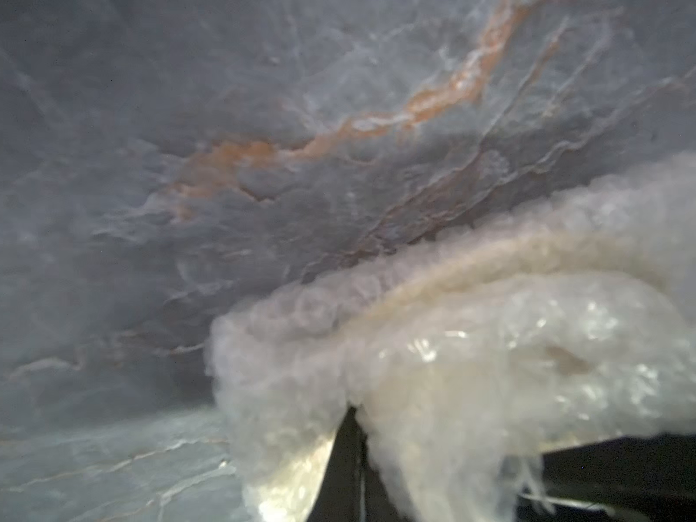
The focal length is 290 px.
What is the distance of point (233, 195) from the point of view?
0.07 metres

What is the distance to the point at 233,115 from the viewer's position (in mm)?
61

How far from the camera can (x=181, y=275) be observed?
72 millimetres

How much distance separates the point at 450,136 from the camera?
0.07 metres

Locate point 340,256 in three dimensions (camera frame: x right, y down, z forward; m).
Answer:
(-0.002, -0.001, 0.081)

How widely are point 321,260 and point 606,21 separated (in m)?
0.09

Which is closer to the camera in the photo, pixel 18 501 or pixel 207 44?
pixel 207 44

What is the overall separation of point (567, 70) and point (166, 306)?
0.385ft

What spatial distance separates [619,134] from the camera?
86mm

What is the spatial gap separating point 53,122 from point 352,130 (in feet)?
0.19

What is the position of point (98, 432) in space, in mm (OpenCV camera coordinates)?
(-72, 47, 86)

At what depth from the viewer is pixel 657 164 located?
0.309 feet

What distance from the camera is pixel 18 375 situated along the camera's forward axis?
2.89 inches

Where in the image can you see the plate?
[489, 260]

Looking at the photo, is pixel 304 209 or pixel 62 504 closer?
pixel 304 209

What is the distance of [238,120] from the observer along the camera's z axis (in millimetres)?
61

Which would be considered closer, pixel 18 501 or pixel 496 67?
pixel 496 67

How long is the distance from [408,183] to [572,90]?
1.97 inches
